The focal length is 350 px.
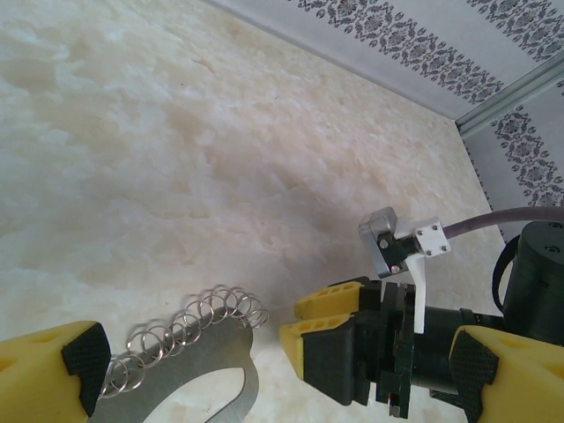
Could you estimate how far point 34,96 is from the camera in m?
0.278

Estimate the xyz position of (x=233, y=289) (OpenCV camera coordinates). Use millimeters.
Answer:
(-38, 66, 304)

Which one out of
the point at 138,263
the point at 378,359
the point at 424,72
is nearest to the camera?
the point at 378,359

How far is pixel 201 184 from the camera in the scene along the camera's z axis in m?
0.332

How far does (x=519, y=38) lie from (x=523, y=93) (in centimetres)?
14.3

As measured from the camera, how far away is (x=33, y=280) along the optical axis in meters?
0.227

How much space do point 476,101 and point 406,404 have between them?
76.5cm

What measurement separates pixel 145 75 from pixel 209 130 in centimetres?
8.3

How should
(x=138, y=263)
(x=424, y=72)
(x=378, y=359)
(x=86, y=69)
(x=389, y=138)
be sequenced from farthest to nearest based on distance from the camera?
(x=424, y=72) → (x=389, y=138) → (x=86, y=69) → (x=138, y=263) → (x=378, y=359)

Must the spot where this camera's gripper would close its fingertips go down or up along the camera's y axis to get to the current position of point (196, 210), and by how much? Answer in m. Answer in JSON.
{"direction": "up", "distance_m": 0.038}

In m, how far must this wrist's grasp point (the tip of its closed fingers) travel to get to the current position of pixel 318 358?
0.156

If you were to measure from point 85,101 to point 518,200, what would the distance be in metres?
0.800

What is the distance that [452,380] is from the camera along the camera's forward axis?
0.222 meters

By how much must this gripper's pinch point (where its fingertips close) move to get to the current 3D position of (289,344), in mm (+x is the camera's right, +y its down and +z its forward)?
(9, 61, 160)

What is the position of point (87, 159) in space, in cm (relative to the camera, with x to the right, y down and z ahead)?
(-15.4, -4.5, 28.1)

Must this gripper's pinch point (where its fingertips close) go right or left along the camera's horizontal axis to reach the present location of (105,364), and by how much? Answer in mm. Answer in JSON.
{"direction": "left", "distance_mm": 48}

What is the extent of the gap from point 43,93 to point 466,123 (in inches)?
33.07

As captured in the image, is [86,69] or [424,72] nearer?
[86,69]

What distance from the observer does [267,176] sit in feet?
1.257

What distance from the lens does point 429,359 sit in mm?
224

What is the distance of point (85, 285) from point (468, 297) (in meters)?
0.497

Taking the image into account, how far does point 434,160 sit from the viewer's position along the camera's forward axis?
629mm

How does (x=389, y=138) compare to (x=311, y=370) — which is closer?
(x=311, y=370)

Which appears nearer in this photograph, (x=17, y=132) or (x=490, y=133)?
(x=17, y=132)

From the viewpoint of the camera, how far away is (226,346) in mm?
280

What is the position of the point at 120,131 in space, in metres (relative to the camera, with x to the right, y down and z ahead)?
(-0.139, -0.074, 0.308)

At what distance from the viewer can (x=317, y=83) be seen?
520 mm
